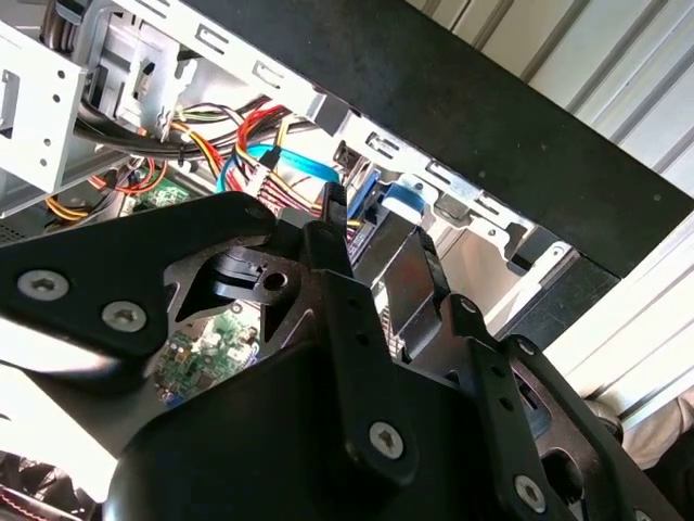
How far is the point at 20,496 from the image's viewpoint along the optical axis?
0.323 m

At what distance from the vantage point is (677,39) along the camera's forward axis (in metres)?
0.271

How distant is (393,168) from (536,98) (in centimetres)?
5.2

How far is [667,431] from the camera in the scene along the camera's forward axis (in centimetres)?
64.6

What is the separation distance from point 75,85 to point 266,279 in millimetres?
124

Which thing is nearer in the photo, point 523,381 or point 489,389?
point 489,389

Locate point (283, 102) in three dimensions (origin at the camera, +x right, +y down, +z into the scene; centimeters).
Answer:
(-2.2, -5.6, 15.3)

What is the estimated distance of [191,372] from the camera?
0.436 meters

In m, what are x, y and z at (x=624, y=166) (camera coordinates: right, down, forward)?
(0.094, -0.031, 0.143)

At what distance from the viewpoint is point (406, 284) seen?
5.94 inches

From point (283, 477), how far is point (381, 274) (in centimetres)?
14.1

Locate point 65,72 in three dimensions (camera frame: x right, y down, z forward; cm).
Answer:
(-10.8, -7.2, 16.4)

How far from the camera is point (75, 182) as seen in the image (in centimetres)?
25.9

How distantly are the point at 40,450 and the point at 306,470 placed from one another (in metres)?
0.042

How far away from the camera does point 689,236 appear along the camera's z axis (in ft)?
1.072

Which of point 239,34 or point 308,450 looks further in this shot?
point 239,34

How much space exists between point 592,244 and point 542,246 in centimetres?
1.7

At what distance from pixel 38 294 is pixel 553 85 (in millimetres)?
321

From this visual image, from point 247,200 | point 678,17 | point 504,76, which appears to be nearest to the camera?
point 247,200

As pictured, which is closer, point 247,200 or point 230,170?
point 247,200

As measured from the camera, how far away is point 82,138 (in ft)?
0.759

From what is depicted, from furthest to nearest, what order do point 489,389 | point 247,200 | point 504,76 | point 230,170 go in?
point 230,170 → point 504,76 → point 247,200 → point 489,389

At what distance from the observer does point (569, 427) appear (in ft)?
0.326
